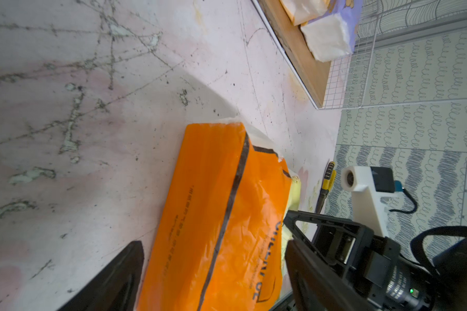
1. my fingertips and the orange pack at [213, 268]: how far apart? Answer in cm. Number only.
2.3
